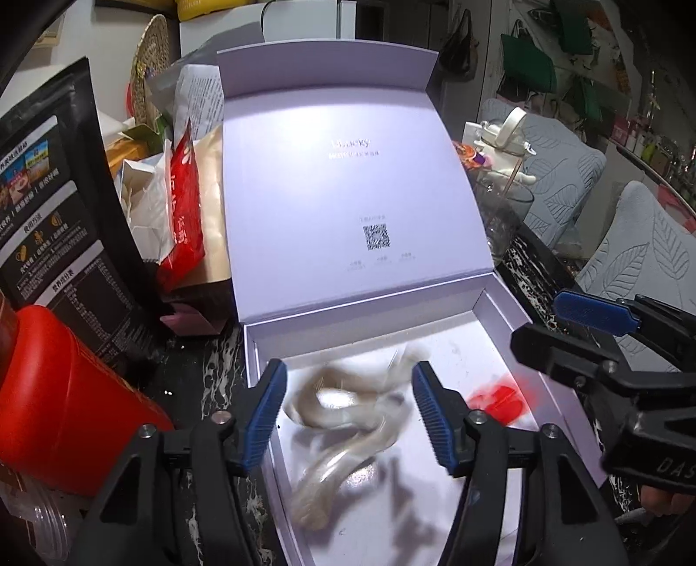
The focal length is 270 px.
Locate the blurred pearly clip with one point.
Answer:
[348, 409]

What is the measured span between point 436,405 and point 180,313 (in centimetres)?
21.8

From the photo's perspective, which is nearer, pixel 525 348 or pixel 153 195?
pixel 525 348

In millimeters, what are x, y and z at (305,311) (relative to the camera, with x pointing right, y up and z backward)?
(-29, -12, -187)

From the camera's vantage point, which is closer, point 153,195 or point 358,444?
point 358,444

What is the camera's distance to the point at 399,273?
0.661 feet

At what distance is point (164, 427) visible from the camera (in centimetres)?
14.9

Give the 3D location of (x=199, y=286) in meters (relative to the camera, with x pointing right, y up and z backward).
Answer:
(-0.118, 0.007, -0.190)

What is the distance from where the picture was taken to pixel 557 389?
0.157 metres

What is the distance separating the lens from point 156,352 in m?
0.206

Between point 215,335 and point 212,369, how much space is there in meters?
0.037

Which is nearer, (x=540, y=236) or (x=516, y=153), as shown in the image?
(x=516, y=153)

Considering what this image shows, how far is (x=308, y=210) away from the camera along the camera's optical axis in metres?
0.194

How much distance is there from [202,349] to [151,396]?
0.073m

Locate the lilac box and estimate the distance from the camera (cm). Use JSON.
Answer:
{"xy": [492, 301], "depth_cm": 22.8}

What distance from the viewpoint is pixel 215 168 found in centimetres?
19.2

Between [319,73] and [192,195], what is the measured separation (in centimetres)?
17.3

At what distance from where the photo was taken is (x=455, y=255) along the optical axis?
21.3cm

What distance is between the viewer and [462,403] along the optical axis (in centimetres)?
8.4
